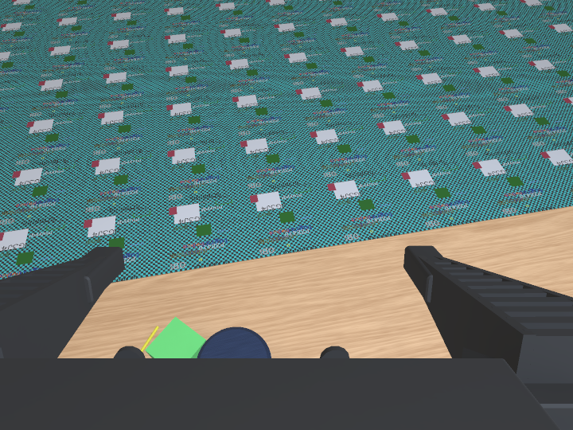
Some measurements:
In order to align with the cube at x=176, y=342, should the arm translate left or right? Left.
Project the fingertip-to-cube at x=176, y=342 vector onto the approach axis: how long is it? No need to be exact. 27 centimeters.
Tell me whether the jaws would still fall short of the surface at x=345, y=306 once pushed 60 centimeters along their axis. No.
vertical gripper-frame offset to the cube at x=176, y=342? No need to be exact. Down by 22 centimeters.
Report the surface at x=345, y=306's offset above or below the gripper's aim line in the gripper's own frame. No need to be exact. Down by 22 centimeters.
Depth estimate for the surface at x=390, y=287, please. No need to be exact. 56 centimeters.
